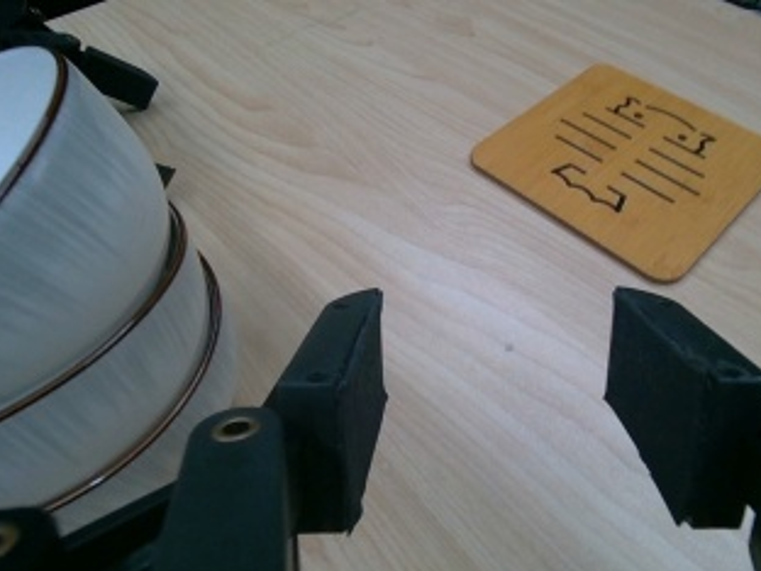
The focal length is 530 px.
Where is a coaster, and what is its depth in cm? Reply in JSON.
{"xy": [628, 162], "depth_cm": 30.9}
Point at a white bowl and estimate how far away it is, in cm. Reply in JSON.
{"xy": [74, 247], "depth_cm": 13.2}
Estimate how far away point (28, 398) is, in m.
0.13
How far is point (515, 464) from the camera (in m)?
0.21
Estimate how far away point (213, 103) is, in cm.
35.4
